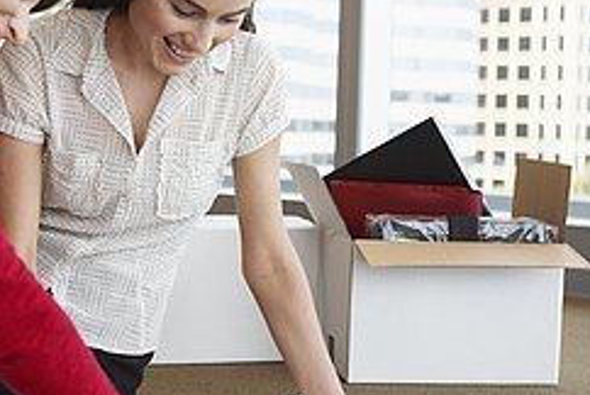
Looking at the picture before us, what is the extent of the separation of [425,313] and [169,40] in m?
1.21

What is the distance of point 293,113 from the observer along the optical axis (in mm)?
5440

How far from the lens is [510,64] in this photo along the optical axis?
480cm

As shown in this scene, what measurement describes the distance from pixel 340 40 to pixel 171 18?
10.7 feet

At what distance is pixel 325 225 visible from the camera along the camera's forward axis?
3.20 meters

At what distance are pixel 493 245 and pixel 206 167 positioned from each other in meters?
1.01

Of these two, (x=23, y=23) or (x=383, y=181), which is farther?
(x=383, y=181)

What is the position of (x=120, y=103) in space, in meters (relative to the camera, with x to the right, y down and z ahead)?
(-0.24, -0.13, 2.00)

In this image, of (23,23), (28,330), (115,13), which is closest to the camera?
(28,330)

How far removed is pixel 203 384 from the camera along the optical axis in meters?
2.94

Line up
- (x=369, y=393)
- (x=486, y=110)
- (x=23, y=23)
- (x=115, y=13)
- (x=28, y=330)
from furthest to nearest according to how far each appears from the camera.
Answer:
1. (x=486, y=110)
2. (x=369, y=393)
3. (x=115, y=13)
4. (x=23, y=23)
5. (x=28, y=330)

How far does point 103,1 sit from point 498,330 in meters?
1.30

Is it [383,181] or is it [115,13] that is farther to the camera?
[383,181]

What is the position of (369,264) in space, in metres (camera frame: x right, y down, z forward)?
(0.14, 0.13, 2.83)

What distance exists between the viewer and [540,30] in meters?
4.73

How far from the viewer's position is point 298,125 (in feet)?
18.0

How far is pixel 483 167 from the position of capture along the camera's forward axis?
4.92 m

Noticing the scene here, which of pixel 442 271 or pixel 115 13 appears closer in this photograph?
pixel 115 13

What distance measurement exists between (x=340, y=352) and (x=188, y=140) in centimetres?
105

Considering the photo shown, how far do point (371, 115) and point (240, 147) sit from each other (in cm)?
300

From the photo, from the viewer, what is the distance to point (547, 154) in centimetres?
474

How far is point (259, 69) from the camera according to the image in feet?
6.94

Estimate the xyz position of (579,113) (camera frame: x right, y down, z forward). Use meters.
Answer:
(0.91, -0.27, 4.64)
